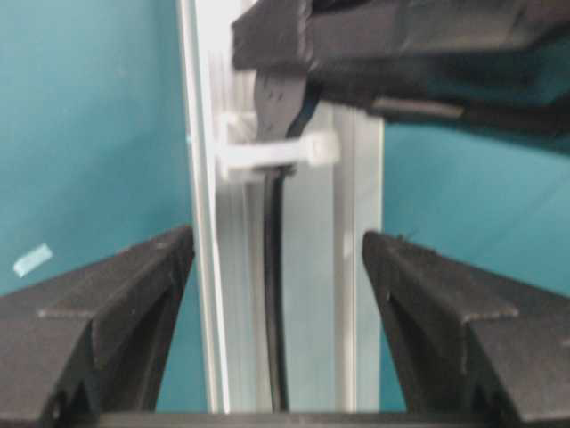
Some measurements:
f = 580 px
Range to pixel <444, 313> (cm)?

approx. 9.3 centimeters

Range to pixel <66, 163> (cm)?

approx. 18.6 centimeters

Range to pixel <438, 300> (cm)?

approx. 9.6 centimeters

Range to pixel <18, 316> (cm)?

approx. 8.5 centimeters

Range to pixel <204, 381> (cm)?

approx. 22.4 centimeters

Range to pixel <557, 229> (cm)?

approx. 27.3 centimeters

